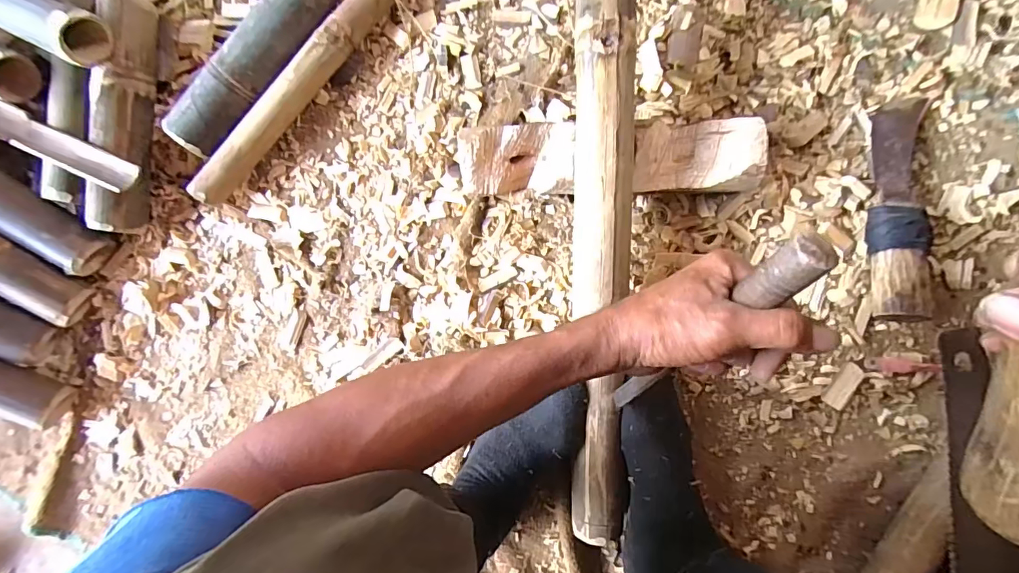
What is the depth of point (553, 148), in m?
0.446
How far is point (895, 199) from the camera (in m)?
0.428
